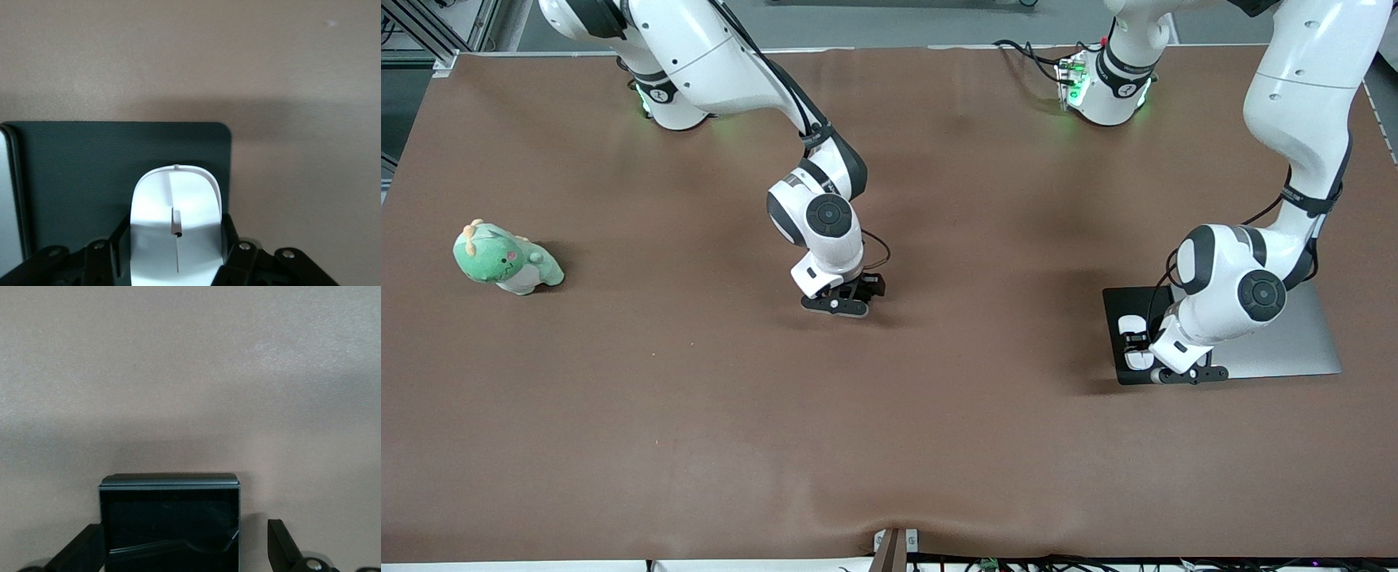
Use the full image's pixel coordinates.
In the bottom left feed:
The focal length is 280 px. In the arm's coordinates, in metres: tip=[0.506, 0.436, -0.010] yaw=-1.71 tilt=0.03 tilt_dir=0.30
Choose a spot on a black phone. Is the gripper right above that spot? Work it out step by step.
Black phone: at (170, 535)
Where the gripper would land: (185, 525)
Error right in the picture: about -0.006 m
Error up in the picture: about 0.007 m (as if seen from straight overhead; perspective puts the point's pixel below the landing spot)
Picture right, in the arm's axes = (cos(yaw), sin(yaw)) = (cos(-1.71), sin(-1.71)) = (-0.139, -0.990)
Picture up, in the arm's axes = (-sin(yaw), cos(yaw)) = (0.990, -0.139)
Move = error right * picture right + error up * picture up = -0.006 * (-0.139, -0.990) + 0.007 * (0.990, -0.139) = (0.008, 0.005) m
Target = tip + move = (0.506, 0.436) + (0.008, 0.005) = (0.514, 0.441) m
Distance to move = sqrt(0.008^2 + 0.005^2) = 0.009 m
Lined up (within 0.02 m)? 0.009 < 0.02, so yes
